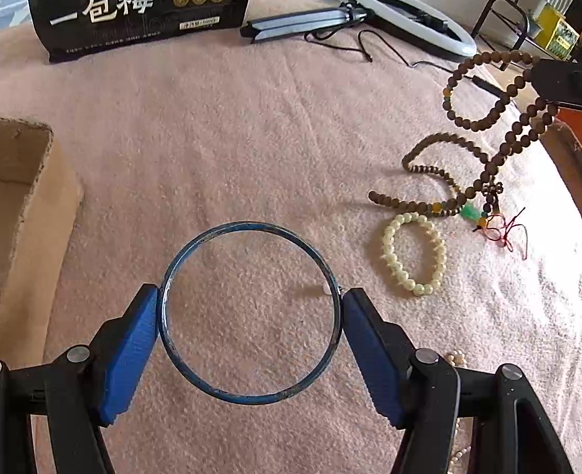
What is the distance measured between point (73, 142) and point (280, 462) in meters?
0.27

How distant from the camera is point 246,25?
1.040 ft

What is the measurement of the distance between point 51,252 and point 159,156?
10.6 cm

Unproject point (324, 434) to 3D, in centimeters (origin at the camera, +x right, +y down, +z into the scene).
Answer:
(2.2, 11.3, 15.8)

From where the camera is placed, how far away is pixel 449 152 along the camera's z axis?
29.1cm

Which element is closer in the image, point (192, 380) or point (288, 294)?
point (192, 380)

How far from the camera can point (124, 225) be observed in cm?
18.4

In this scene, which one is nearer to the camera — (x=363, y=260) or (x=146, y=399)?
(x=146, y=399)

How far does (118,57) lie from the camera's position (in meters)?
0.25

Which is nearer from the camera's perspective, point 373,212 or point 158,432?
point 158,432

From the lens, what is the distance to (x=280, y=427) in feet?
0.51

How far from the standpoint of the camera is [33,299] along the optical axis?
12.1 cm

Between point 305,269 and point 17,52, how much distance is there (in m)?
0.41

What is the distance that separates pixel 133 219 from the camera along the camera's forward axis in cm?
18.7

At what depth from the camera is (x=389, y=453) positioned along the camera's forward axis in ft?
0.52

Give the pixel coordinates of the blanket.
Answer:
(249, 141)

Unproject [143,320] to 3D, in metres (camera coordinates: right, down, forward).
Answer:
(-0.046, 0.027, 0.092)

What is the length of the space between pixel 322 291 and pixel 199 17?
0.30 metres
